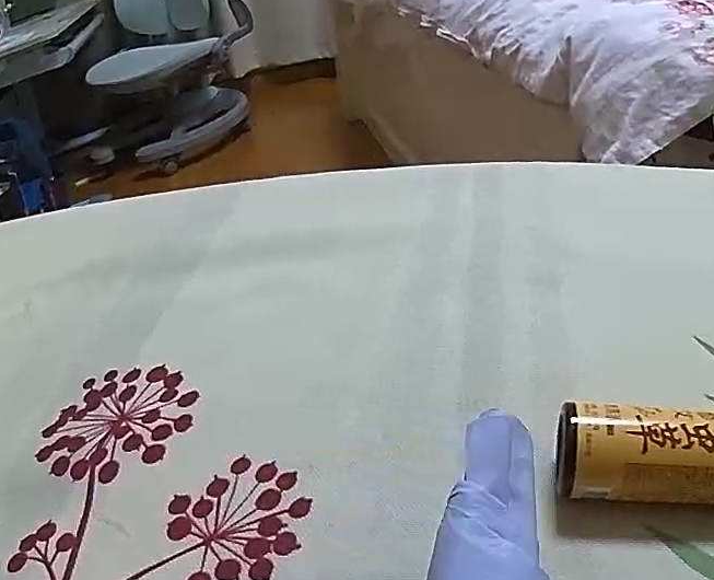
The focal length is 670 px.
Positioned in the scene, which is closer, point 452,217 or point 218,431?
point 218,431

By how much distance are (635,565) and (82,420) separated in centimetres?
17.5

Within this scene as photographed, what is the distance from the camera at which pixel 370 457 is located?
17.7 cm

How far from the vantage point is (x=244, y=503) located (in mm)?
170

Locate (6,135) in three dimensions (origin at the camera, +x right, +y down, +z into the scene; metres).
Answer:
(-1.012, -0.496, 1.726)

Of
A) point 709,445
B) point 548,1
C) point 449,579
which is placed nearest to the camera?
point 449,579

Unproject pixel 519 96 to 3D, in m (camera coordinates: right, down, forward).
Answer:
(0.174, -0.224, 0.725)

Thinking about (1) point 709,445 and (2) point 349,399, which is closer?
(1) point 709,445

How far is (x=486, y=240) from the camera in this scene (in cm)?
26.2

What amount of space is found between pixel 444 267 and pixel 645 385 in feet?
0.300

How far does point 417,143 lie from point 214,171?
785 millimetres

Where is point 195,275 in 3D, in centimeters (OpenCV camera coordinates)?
(-6.7, -0.8, 27.5)

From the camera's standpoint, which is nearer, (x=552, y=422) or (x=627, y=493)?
(x=627, y=493)

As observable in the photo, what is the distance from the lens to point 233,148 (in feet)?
7.267

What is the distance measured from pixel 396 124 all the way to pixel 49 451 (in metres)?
1.581

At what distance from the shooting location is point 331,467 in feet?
0.576

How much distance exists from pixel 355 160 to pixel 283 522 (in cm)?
186.3

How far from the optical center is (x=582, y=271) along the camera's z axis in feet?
0.777

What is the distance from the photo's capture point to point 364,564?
0.486 feet

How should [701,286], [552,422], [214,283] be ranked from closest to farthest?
[552,422] < [701,286] < [214,283]

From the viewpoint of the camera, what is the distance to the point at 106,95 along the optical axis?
2509mm

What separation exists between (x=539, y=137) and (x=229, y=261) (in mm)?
516

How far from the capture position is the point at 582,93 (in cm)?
58.7
